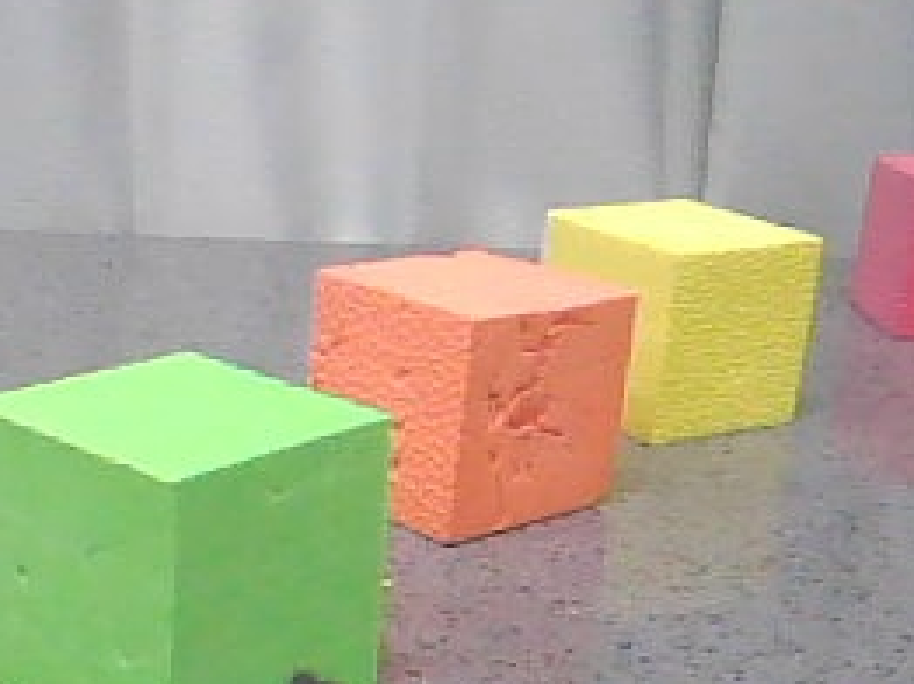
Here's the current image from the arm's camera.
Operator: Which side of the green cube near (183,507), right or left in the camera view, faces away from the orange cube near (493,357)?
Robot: Left
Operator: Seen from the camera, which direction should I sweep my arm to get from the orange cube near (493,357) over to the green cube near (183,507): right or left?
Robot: Left
